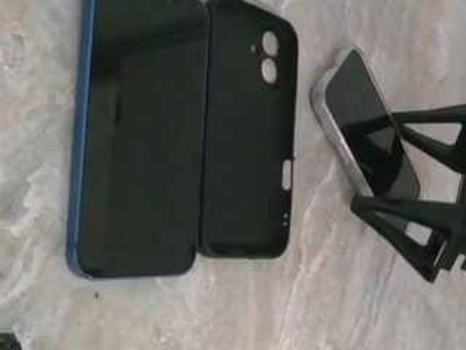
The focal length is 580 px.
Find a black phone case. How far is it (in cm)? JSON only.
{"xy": [248, 112], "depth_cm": 34.3}
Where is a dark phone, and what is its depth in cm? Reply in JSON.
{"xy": [144, 30], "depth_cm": 27.9}
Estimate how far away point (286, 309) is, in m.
0.365
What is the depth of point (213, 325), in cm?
31.5
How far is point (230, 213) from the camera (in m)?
0.325
